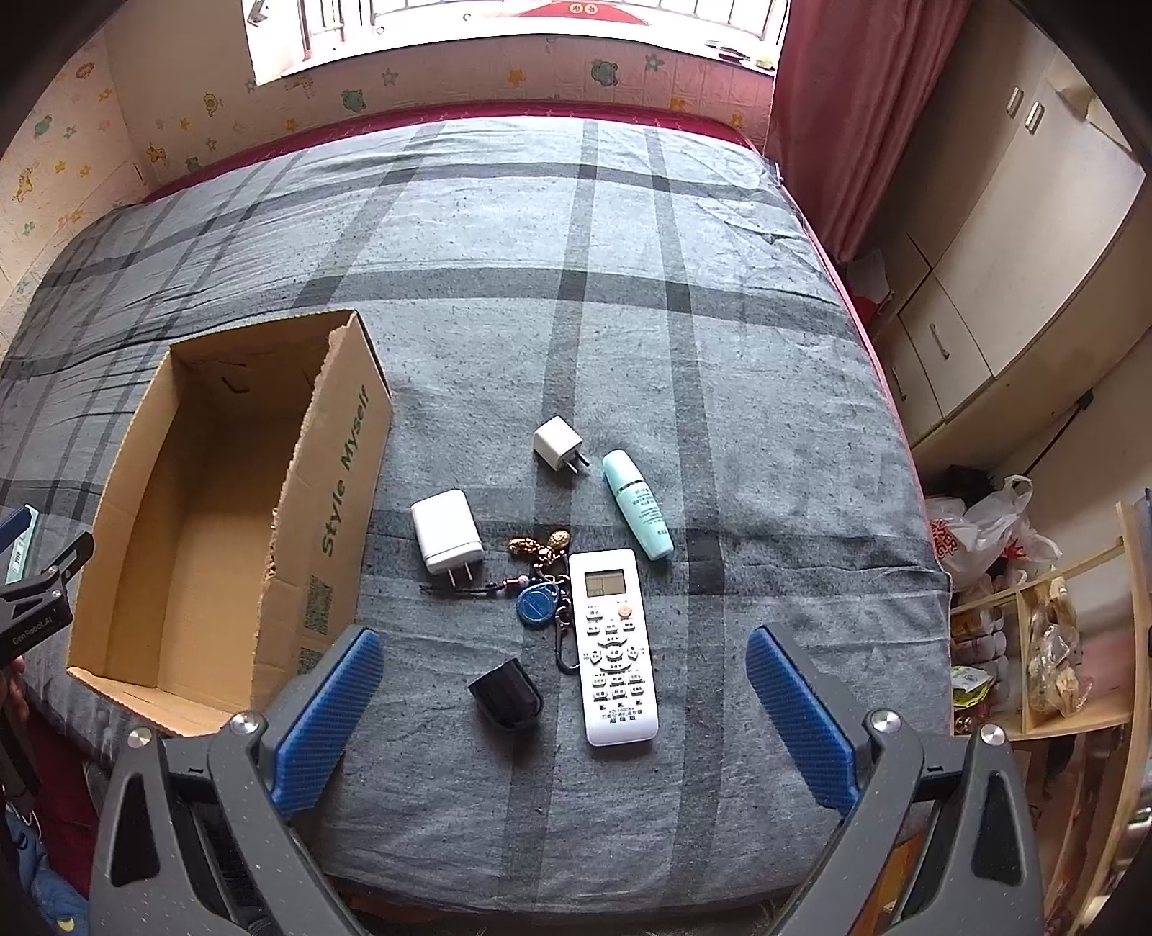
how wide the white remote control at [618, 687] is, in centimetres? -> Somewhere near 4.6 cm.
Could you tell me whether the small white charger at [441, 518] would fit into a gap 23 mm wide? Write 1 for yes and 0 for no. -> 0
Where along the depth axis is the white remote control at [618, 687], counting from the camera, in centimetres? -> 26.7 cm.
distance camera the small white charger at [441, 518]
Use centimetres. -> Approximately 30.7 cm.
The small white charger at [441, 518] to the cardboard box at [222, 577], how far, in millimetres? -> Around 217 mm, point to point.
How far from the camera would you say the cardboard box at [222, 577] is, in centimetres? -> 29.4 cm or so.
